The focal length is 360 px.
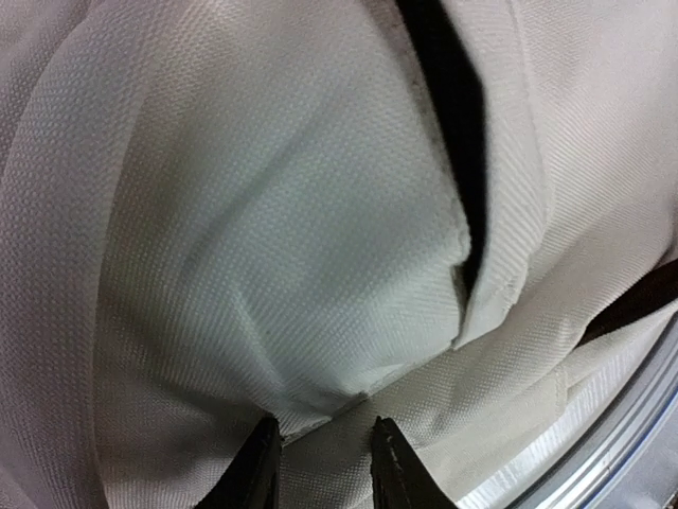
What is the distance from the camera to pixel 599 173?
0.306 ft

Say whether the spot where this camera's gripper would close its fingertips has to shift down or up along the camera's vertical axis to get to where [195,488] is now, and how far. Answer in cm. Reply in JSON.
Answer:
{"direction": "down", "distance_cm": 2.4}

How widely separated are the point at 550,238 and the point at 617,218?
1.49 inches

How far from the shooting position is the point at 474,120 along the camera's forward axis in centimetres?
6.6

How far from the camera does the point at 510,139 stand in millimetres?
68

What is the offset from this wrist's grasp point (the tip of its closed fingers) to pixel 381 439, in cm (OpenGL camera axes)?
(1.3, 0.4, 1.3)

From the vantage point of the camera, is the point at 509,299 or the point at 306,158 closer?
the point at 306,158

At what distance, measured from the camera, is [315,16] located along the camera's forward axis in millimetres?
57

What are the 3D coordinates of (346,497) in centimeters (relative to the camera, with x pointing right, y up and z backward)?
(0.5, -7.4, -8.9)

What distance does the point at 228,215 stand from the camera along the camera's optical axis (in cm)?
6.7

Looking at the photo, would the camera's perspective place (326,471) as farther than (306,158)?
Yes

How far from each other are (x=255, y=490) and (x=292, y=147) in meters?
0.068

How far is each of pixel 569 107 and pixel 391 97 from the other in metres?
0.057

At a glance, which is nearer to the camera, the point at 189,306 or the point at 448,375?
the point at 189,306

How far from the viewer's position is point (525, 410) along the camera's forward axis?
0.383ft

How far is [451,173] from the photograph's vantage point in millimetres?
71

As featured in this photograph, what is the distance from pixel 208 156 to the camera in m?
0.063

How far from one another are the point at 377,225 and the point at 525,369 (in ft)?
0.229

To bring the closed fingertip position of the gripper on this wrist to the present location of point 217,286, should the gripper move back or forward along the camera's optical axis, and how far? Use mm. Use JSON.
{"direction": "back", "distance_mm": 22}

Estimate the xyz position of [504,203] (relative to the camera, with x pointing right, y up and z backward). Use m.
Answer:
(0.039, 0.010, -0.073)

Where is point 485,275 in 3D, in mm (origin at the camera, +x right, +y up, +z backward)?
(37, -6, -80)

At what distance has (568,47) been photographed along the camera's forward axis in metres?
0.072

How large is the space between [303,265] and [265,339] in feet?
0.067

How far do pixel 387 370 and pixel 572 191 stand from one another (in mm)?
78

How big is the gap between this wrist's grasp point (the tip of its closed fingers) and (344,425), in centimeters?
0.5
